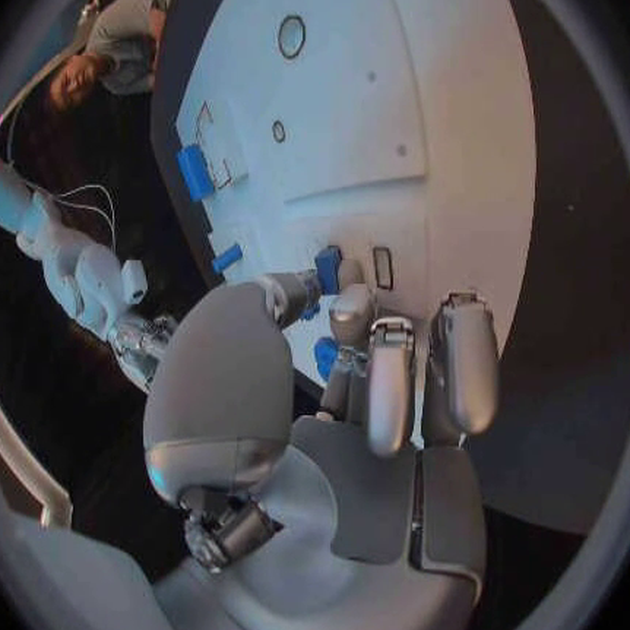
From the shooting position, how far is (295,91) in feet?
0.285

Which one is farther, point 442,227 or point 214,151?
point 214,151

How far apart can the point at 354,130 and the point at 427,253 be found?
64 mm

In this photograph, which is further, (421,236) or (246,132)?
(246,132)

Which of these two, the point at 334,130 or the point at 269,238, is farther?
the point at 269,238

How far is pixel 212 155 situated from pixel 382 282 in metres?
0.185

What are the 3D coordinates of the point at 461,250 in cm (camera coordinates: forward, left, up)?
(8.3, -7.5, 2.5)

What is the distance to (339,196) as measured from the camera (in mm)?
114

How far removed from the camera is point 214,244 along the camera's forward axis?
293 millimetres

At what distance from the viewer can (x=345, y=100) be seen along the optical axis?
7.5 centimetres

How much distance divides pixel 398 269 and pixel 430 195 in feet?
0.129

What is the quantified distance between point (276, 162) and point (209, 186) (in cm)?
13.4

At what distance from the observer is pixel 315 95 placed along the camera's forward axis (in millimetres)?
82

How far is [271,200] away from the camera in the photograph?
156 mm

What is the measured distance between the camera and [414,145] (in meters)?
0.069

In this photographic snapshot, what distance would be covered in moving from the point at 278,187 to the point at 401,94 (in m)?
0.104

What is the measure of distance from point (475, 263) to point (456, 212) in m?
0.024

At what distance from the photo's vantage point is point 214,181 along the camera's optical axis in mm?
203

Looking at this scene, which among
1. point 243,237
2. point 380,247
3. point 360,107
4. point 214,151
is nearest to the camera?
point 360,107

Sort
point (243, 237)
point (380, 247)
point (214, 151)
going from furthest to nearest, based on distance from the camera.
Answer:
point (243, 237), point (214, 151), point (380, 247)

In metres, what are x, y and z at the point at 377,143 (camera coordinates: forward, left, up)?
(0.079, -0.031, 0.066)

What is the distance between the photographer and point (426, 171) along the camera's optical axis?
0.242ft

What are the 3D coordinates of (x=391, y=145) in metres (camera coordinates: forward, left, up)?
(0.075, -0.036, 0.063)
